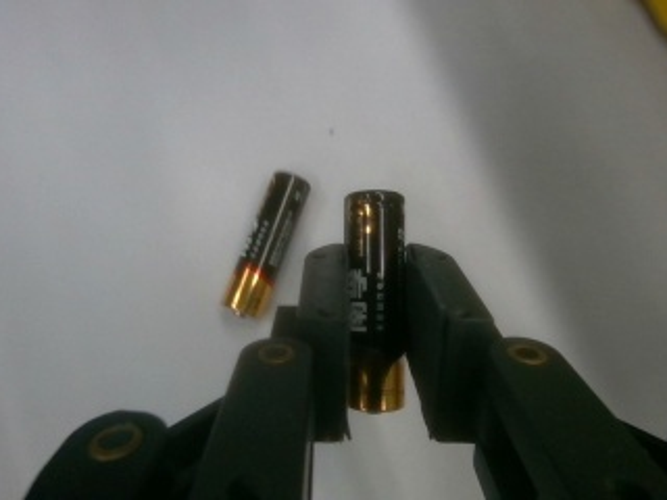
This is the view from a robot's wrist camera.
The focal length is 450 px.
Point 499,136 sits 17.1 centimetres from the camera.
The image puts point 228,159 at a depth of 16.4 centimetres.
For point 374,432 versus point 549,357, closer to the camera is point 549,357.
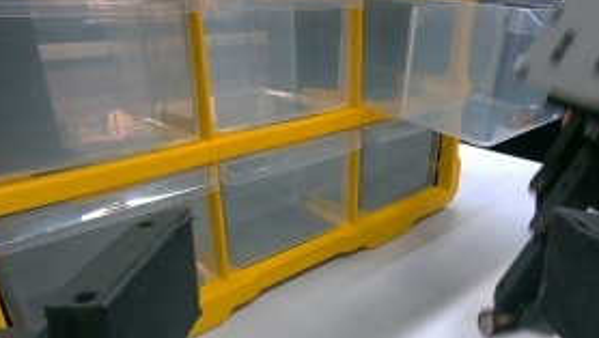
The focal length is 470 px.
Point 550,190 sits 24.5 centimetres from the camera.
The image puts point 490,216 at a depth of 44.2 centimetres.
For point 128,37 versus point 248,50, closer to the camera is point 128,37.
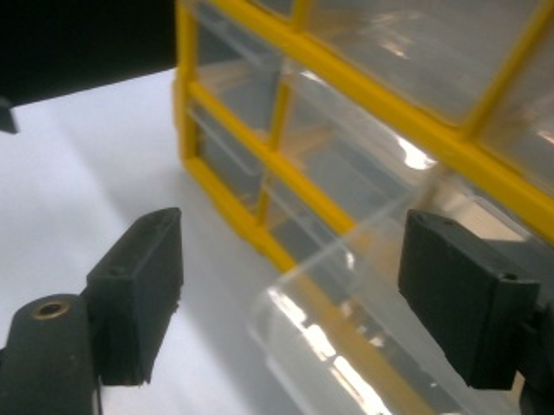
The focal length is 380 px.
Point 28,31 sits 43.9 centimetres from the camera.
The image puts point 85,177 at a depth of 41.0 centimetres.
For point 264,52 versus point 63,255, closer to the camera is point 264,52.
